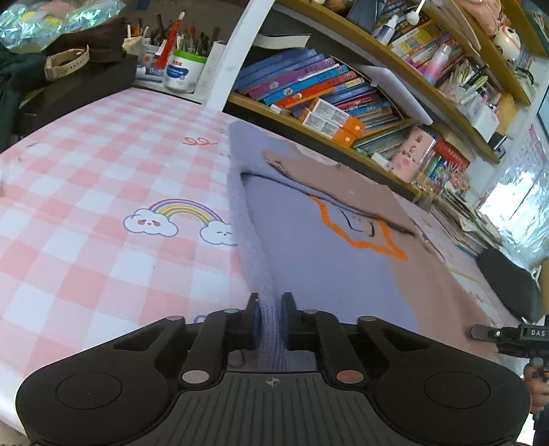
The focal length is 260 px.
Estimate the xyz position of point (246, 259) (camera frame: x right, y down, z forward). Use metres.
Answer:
(-0.020, 0.027, 0.191)

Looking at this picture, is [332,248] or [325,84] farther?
[325,84]

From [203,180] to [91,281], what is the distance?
0.170 meters

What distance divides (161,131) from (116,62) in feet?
0.804

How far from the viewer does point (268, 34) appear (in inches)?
19.13

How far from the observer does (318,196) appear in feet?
1.151

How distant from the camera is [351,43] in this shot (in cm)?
57.5

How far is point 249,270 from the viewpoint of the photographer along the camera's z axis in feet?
0.606

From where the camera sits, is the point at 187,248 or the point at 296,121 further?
the point at 296,121

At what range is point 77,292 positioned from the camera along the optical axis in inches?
4.50

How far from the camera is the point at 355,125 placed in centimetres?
62.6

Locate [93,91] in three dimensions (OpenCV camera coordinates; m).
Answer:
(-0.304, -0.229, 0.327)

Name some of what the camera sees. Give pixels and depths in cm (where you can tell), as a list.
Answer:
- knit sweater [326,261]: 23.0 cm
- dark bag [34,74]
- pink checked cloth [97,190]: 18.4 cm

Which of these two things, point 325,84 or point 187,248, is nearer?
point 187,248

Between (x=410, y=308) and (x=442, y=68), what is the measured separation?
0.716 metres

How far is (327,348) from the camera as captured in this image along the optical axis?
0.234ft

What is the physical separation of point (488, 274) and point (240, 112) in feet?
2.640

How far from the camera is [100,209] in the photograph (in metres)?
0.170
